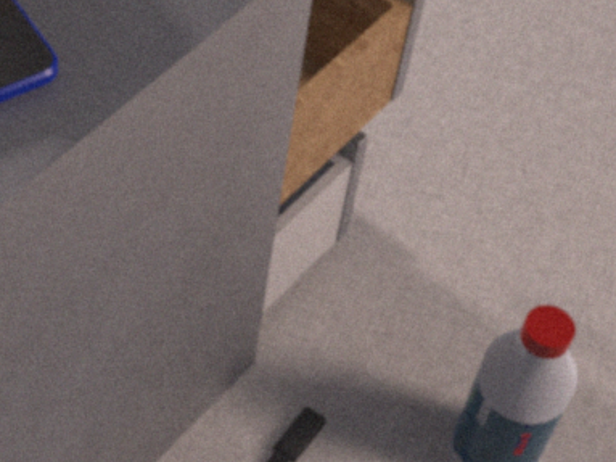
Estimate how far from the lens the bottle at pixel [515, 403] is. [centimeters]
About 87.5cm
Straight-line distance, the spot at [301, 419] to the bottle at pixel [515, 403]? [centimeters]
About 16.2cm
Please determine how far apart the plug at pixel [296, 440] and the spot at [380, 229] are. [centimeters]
About 20.1cm
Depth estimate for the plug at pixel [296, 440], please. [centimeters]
About 96.0cm
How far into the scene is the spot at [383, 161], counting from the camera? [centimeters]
About 112.9cm
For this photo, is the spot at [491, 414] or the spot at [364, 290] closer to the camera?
The spot at [491, 414]
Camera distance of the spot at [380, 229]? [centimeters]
About 108.9cm
